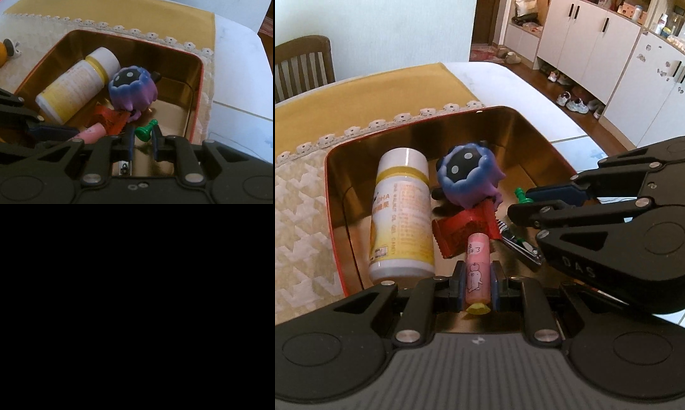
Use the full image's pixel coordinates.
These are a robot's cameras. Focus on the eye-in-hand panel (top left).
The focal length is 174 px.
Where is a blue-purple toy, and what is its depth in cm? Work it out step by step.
Position in the image: (132, 90)
Endpoints: (114, 108), (149, 72)
Size in the image = √((149 - 114)² + (108 - 72)²) = 50 px
True size ≈ 5.3 cm
Depth = focal length · true size / size in the image = 174 · 5.3 / 50 = 18.4 cm
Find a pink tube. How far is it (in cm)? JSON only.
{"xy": [92, 133], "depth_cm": 16.2}
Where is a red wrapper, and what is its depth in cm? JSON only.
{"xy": [110, 118], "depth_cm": 17.4}
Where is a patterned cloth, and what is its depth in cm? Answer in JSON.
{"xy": [31, 41], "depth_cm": 30.3}
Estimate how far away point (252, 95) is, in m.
0.239
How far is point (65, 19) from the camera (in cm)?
34.9
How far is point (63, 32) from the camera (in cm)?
31.8
